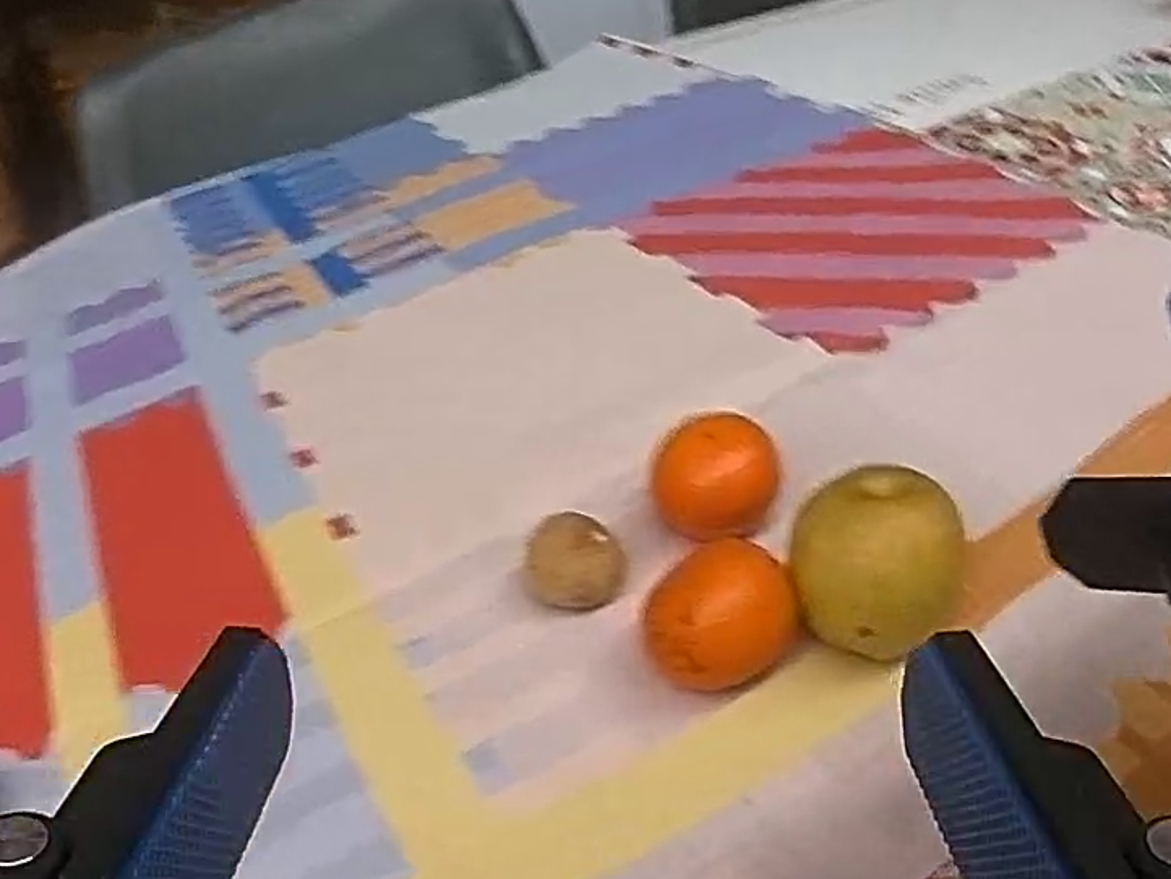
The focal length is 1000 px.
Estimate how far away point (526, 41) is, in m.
0.777
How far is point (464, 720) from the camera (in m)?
0.255
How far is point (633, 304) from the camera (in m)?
0.428
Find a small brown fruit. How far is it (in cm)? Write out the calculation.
Location: (574, 565)
Opposite edges: (526, 554), (627, 571)
Size in the image = sqrt((627 - 526)^2 + (571 - 554)^2) = 102 px
Real size ≈ 2.9 cm
Distance = focal length * real size / size in the image = 1000 * 2.9 / 102 = 28.4 cm
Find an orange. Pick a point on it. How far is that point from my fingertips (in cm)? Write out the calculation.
Where the fingertips would meet: at (594, 643), depth ≈ 13.1 cm
Orange: at (719, 615), depth ≈ 23.5 cm
Forward = object depth - fingertip depth = 23.5 - 13.1 = 10.4 cm
Right of the fingertips ≈ 3.0 cm
Down from the fingertips ≈ 2.1 cm
Distance = sqrt(forward^2 + right^2 + down^2) = sqrt(10.4^2 + 3.0^2 + 2.1^2) = 11.0 cm
